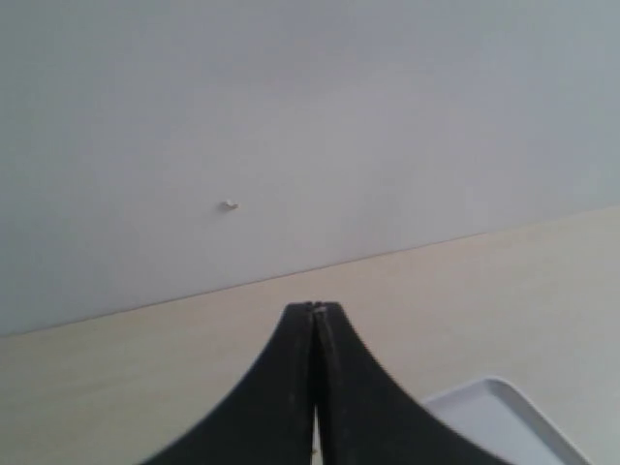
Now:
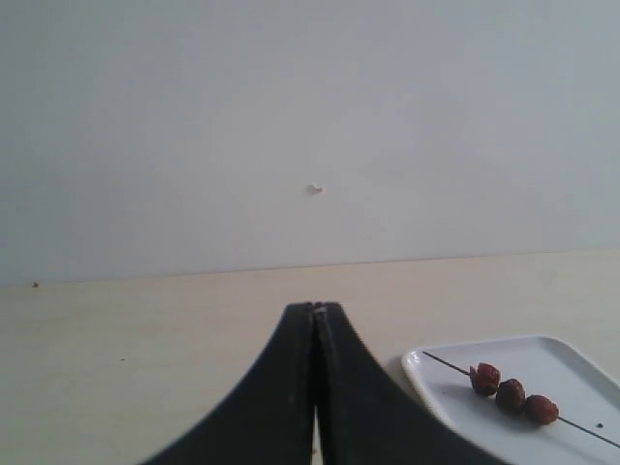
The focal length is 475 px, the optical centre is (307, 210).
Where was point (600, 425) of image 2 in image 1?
out of view
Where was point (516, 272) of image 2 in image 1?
[441, 274]
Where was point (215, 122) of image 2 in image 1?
[85, 145]
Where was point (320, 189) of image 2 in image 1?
[234, 205]
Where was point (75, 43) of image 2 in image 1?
out of view
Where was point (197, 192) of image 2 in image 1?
[68, 234]
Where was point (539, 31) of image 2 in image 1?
[484, 14]
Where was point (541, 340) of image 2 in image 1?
[484, 384]
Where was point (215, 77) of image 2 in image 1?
[78, 84]
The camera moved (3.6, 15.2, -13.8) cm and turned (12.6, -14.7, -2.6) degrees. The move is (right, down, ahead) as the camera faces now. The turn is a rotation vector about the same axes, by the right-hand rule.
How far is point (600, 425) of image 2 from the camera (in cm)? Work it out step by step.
Match in image 1: out of view, so can't triangulate
Depth ≈ 41.5 cm
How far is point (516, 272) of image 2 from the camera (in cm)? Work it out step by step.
Match in image 1: (441, 274)
Lens distortion: small
With the camera's turn undone = (441, 274) rotated by (-12.6, 14.7, 2.6) degrees = (594, 411)
Disparity in y = 411 − 272 = 139 px
Pixels from centre = 411 − 210 = 201 px
Depth = (focal length × move down − pixels from centre × move ahead) ÷ disparity = (475 × 15.2 − 201 × (-13.8)) ÷ 139 = (7220 − (-2773.8)) ÷ 139 = 9993.8 ÷ 139 = 71.9 cm
